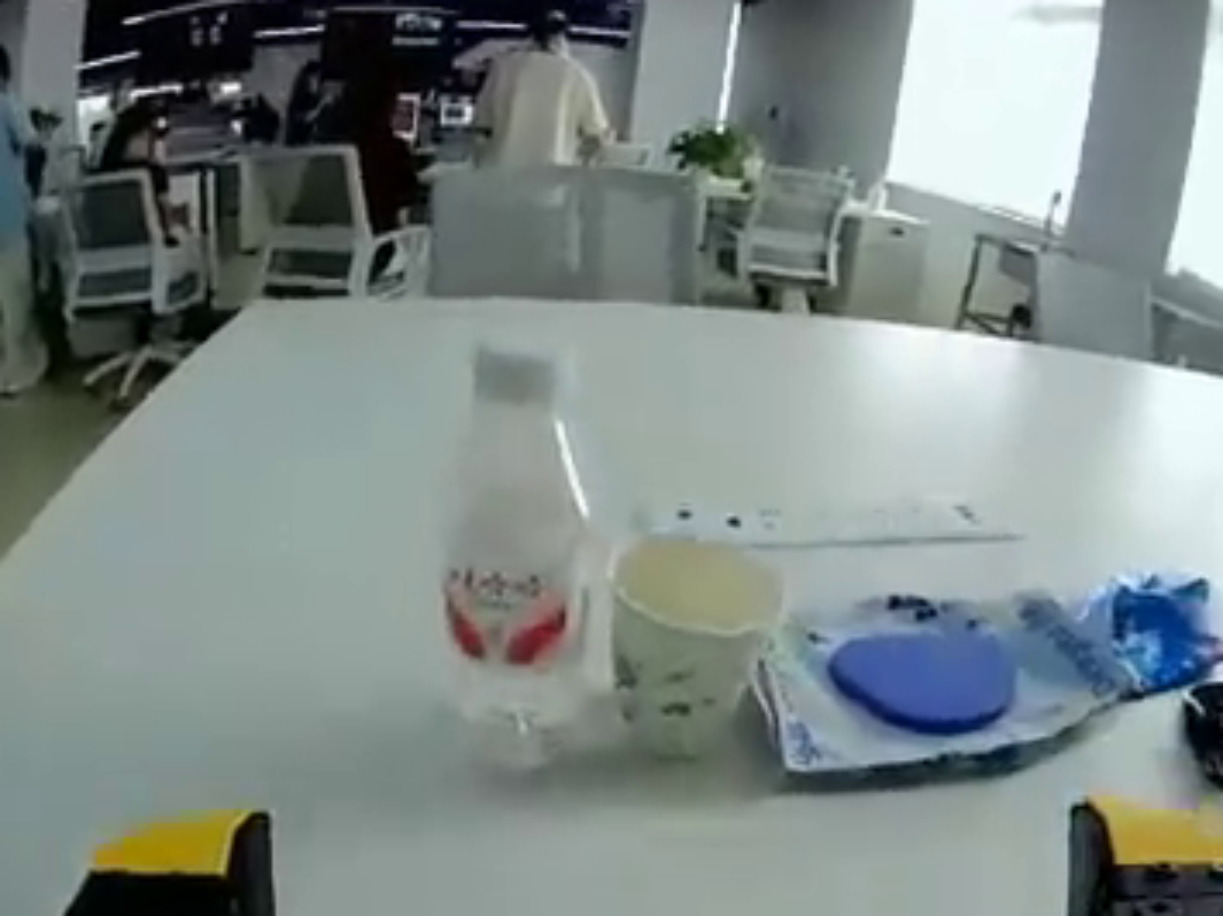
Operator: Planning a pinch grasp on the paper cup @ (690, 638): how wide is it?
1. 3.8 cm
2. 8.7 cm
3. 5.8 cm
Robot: 3
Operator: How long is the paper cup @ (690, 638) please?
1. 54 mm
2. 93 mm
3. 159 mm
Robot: 2
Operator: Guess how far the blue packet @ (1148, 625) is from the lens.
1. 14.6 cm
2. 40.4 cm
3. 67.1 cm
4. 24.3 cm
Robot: 2
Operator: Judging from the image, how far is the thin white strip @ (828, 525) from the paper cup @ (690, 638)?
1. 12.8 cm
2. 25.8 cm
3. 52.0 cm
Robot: 2
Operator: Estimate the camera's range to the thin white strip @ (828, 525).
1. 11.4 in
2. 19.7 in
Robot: 2
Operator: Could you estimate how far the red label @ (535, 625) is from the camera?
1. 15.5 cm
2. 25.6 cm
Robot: 2
